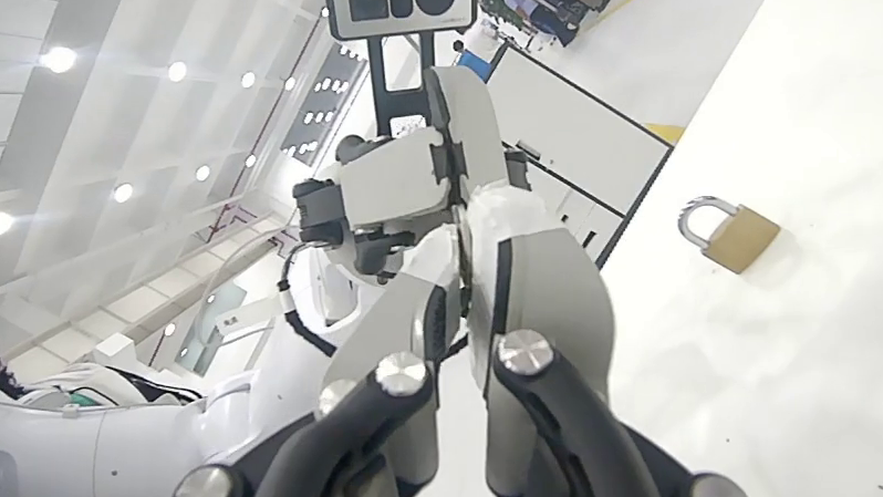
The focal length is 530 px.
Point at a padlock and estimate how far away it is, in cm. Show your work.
Pixel: (748, 233)
Endpoints: (710, 258), (738, 205)
Span in the image = sqrt((738 - 710)**2 + (258 - 205)**2) = 60 px
Real span ~ 4.0 cm
Distance from the camera = focal length * real span / span in the image = 530 * 4.0 / 60 = 35.3 cm
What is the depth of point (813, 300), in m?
0.296
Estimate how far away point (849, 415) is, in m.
0.239
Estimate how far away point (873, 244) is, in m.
0.275
